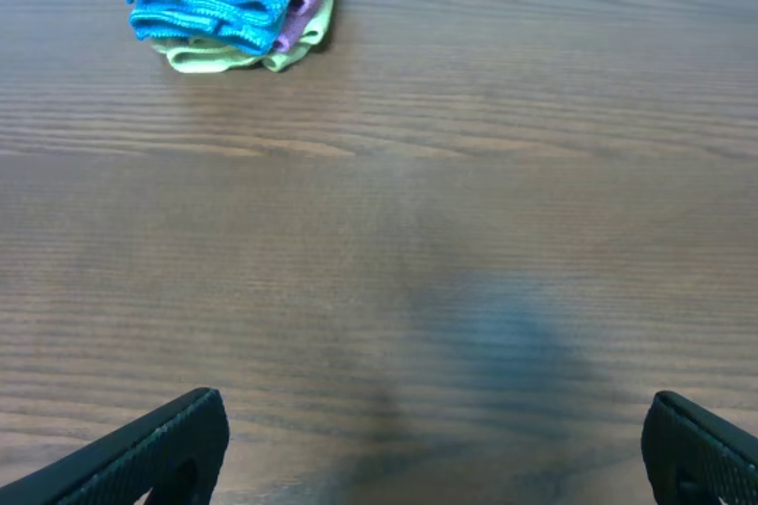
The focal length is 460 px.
(1) Would advancing the gripper 0.42 m along its pointing direction leave the fingertips short of the point level with the lime-green cloth at [198, 55]?
Solution: No.
(2) Would the lime-green cloth at [198, 55] have to shift to the right or to the left to be centred horizontally in the shot?
Solution: right
(3) As the picture shows it, must the purple cloth at [292, 32] be moved right or left so that it lines up with the unmoving gripper?
Solution: right
